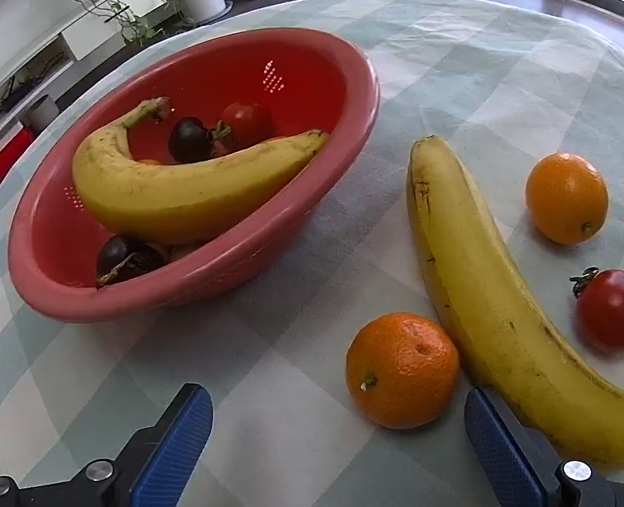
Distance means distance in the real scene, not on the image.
Measured point to point, point (490,443) and point (167,332) are 144 mm apart.
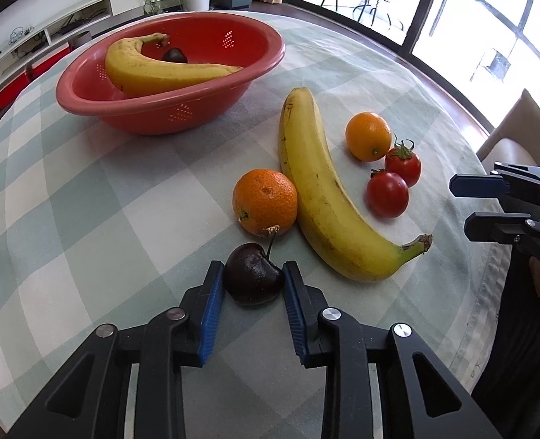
Measured point to point, point (414,87) and point (61,209) are 436 mm apart.
